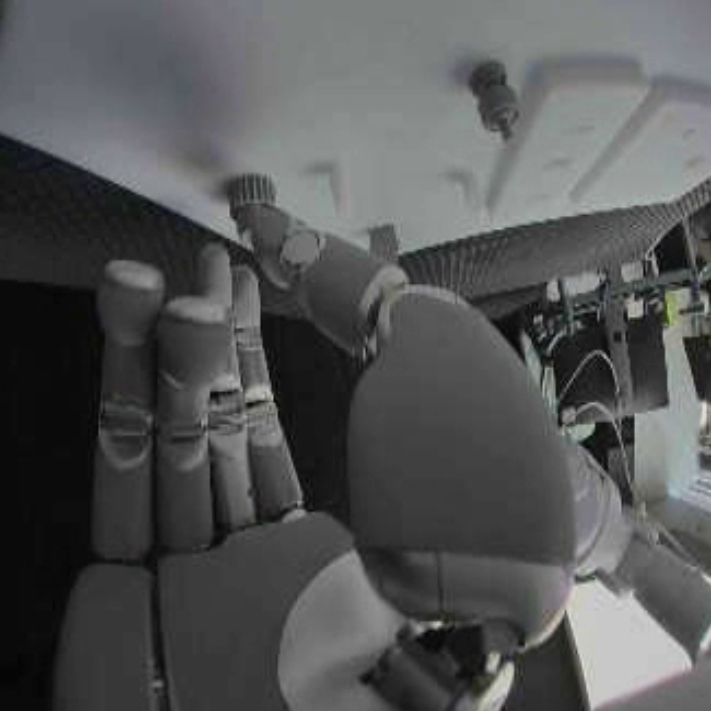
Operator: What distance separates the surface at (401, 42) from the camera in cm?
Robot: Depth: 6.6 cm.
Operator: Estimate depth: the surface at (530, 197). Use cm.
Robot: Close to 16.8 cm.
Operator: Tell me the distance between the camera and the small knurled peg at (252, 191). Use cm.
Robot: The depth is 11.0 cm.
Operator: Can you tell how far the surface at (510, 82) is from the camera in cm?
Robot: The depth is 8.1 cm.
Operator: 3 cm: is the surface at (482, 84) farther than that from the camera?
Robot: Yes.
